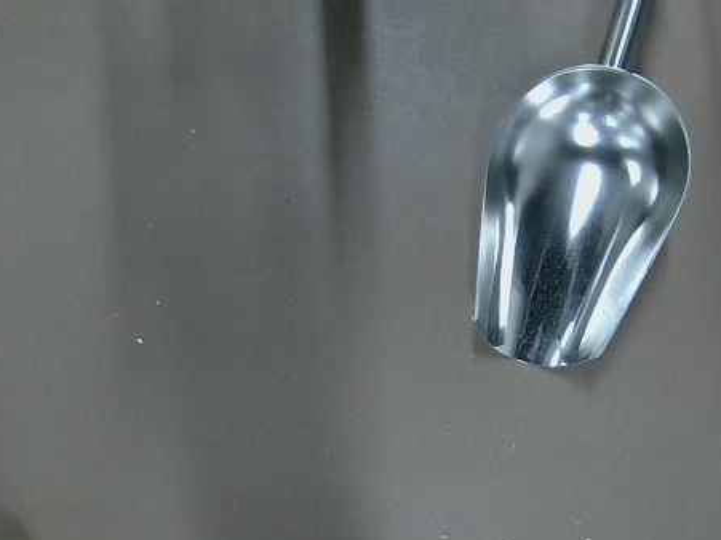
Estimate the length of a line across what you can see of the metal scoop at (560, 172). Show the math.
Real span: about 9.7 cm
Edges: (491, 153), (680, 207)
Apparent span = sqrt((680 - 491)^2 + (207 - 153)^2) = 197 px
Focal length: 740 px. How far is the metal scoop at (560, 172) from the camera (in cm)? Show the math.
Distance = focal length * real span / apparent span = 740 * 9.7 / 197 = 36.4 cm
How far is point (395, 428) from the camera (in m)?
0.406
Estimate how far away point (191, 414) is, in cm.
40.9
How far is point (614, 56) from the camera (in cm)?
35.8
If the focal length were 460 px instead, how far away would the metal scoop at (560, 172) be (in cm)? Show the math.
Distance = focal length * real span / apparent span = 460 * 9.7 / 197 = 22.6 cm
